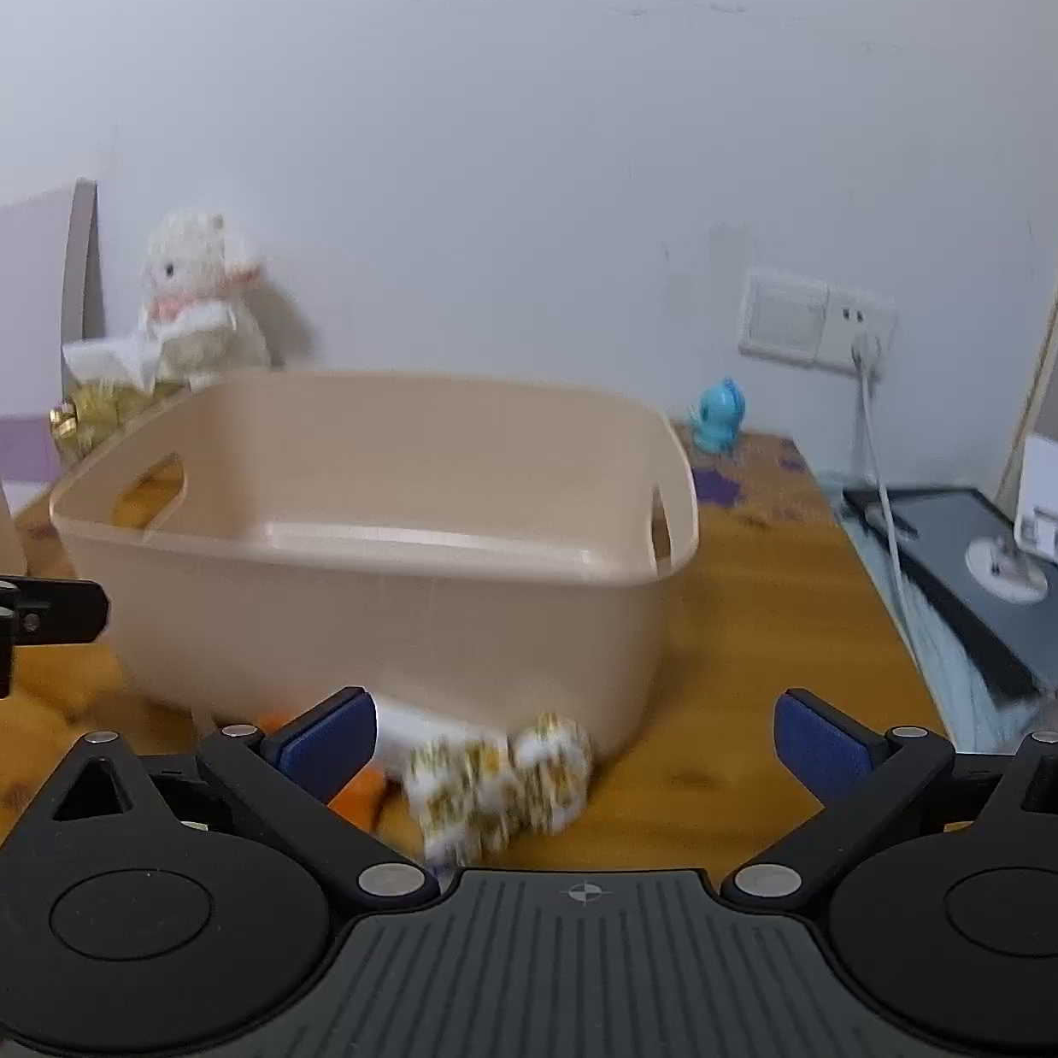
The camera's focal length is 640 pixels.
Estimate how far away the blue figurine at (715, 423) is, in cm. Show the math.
True size ≈ 7.6 cm
Edge pixels: (707, 452), (729, 378)
Size in the image = √((729 − 707)² + (452 − 378)²) = 77 px
Depth = focal length × true size / size in the image = 640 × 7.6 / 77 = 63.2 cm
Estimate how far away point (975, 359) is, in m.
0.619
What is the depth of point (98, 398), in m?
0.473
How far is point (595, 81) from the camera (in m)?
0.495
